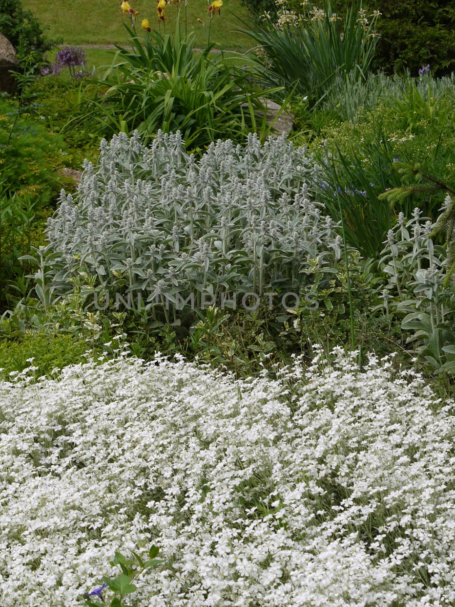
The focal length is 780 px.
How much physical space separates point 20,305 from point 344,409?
2.62 m

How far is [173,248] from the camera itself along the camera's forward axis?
4963 millimetres

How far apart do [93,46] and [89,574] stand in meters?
15.8

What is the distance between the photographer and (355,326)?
181 inches

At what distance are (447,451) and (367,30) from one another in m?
7.12

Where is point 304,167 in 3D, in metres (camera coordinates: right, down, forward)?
(0.58, -1.02, 5.86)

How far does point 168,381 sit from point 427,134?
3.11 meters

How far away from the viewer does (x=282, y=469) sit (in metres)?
3.21

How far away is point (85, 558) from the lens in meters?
2.57

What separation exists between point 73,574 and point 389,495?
1.14 meters

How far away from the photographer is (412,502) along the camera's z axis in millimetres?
2755

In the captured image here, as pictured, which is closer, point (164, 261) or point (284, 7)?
point (164, 261)

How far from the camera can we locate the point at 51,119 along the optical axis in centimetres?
892

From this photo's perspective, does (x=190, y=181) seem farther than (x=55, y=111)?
No

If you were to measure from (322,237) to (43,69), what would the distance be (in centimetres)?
670

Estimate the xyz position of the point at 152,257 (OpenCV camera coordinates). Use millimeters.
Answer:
(-468, -283, 4830)

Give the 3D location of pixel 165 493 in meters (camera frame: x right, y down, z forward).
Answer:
(-0.27, 0.82, 3.36)

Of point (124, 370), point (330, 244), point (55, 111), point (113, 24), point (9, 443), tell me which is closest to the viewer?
point (9, 443)

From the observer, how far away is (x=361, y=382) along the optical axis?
145 inches

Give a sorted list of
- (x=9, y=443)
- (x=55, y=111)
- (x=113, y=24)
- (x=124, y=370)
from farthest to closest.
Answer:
(x=113, y=24) → (x=55, y=111) → (x=124, y=370) → (x=9, y=443)

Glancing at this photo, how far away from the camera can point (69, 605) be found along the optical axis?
2432mm

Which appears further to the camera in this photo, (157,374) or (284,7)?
(284,7)

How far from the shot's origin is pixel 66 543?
9.53ft
